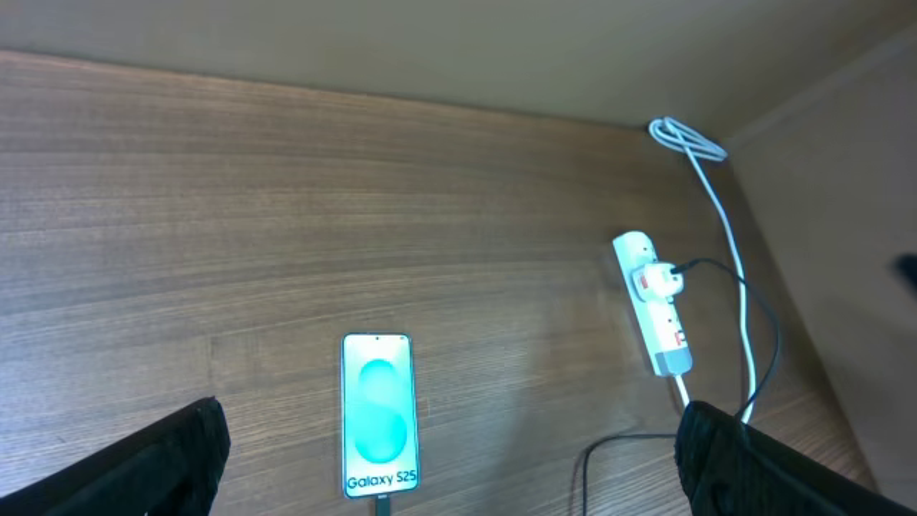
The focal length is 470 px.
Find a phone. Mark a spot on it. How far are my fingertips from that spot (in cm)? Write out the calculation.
Where the fingertips would meet: at (455, 423), depth ~ 9.5 cm
Phone: at (380, 456), depth ~ 42.1 cm
Forward = object depth - fingertip depth = 42.1 - 9.5 = 32.6 cm
Right of the fingertips ~ -7.1 cm
Down from the fingertips ~ 14.6 cm
Distance = sqrt(forward**2 + right**2 + down**2) = sqrt(32.6**2 + (-7.1)**2 + 14.6**2) = 36.4 cm
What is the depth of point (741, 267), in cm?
80.7
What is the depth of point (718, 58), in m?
0.674
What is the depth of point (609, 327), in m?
0.614
